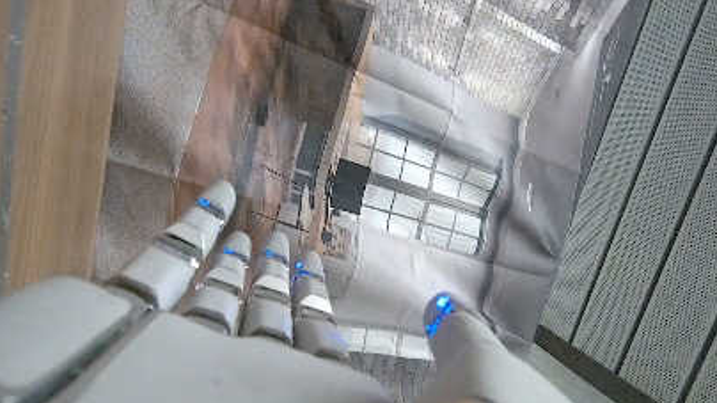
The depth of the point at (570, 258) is 160.0 centimeters.
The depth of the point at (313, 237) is 59.6 centimeters.
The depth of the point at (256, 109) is 57.6 centimeters.
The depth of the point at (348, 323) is 68.5 centimeters.
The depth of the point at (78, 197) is 42.6 centimeters.
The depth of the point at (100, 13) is 40.7 centimeters.
